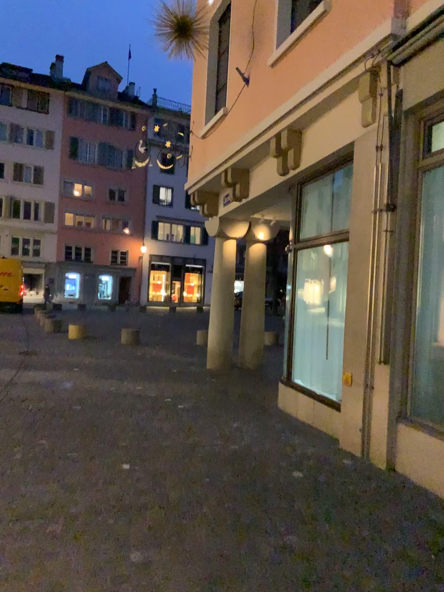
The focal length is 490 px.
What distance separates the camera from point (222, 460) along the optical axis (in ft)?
13.1

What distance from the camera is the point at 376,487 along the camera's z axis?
346cm

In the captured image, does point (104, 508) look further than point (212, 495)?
No

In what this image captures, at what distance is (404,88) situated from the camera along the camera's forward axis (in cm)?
383

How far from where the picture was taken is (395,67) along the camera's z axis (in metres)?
3.88

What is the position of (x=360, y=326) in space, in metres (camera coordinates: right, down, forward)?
(1.20, 0.31, 4.23)

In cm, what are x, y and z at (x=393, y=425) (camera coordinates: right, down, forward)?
(139, 110, 398)

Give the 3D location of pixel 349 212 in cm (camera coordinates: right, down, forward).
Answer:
(118, -71, 452)

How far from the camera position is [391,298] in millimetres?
4027

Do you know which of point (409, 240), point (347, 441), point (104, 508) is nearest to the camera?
point (104, 508)

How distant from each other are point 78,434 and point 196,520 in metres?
2.03

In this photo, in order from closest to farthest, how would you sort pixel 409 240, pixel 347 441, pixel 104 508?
pixel 104 508 → pixel 409 240 → pixel 347 441

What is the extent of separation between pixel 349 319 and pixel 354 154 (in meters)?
1.49

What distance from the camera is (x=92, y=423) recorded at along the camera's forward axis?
4.96 metres

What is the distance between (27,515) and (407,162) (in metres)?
3.70

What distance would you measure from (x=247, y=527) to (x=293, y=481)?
81 cm

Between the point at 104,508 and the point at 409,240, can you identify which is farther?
the point at 409,240

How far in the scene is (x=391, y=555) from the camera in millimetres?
2582

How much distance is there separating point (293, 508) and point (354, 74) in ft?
11.8

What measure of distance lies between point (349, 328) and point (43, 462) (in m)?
2.75

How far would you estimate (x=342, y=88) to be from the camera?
4.58 metres

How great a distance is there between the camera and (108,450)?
13.5 feet
